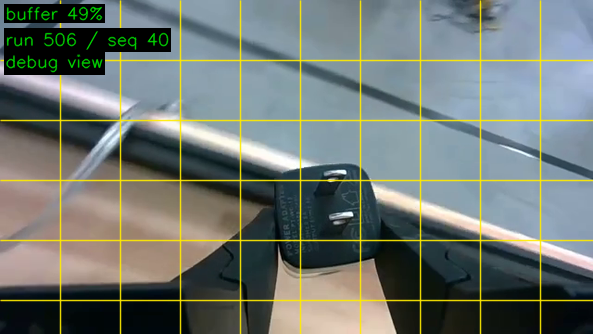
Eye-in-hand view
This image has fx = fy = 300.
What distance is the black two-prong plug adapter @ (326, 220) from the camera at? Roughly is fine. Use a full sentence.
In this image, the depth of the black two-prong plug adapter @ (326, 220) is roughly 4 inches.
